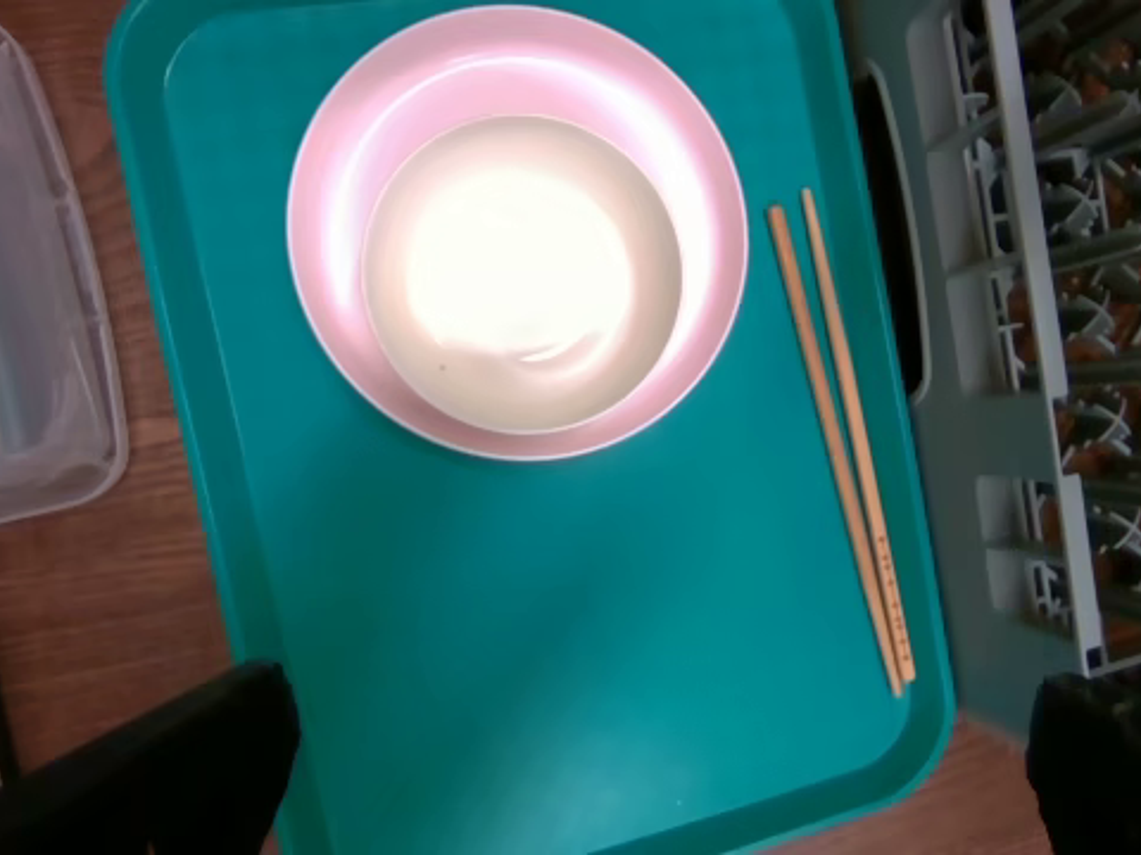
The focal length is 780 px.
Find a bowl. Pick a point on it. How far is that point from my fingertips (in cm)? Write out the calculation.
Where the fingertips would meet: pixel (657, 702), depth ≈ 9.5 cm
Bowl: pixel (486, 62), depth ≈ 32.3 cm
Ahead = object depth − fingertip depth = 32.3 − 9.5 = 22.8 cm
Right of the fingertips ≈ -7.4 cm
Down from the fingertips ≈ -18.8 cm
Straight-line distance = √(ahead² + right² + down²) = √(22.8² + (-7.4)² + (-18.8)²) = 30.5 cm
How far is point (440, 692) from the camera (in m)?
0.333
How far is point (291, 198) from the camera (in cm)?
29.6
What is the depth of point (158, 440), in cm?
31.1
